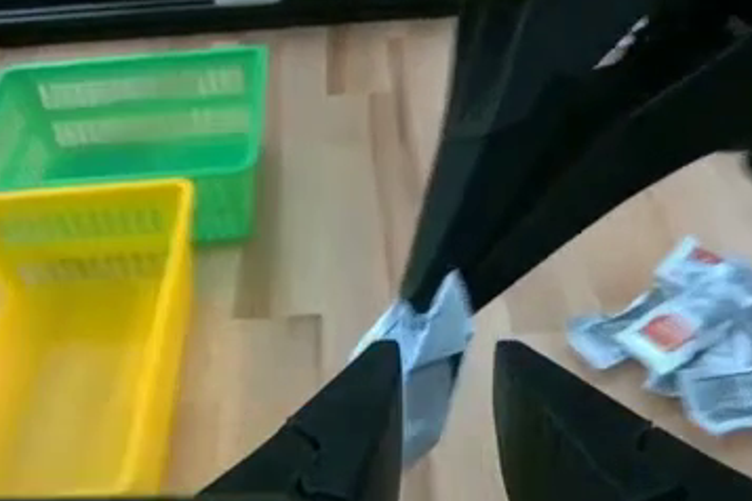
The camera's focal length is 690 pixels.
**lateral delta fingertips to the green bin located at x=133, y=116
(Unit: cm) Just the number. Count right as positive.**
-16.2

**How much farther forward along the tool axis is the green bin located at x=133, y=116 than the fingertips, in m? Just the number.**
0.314

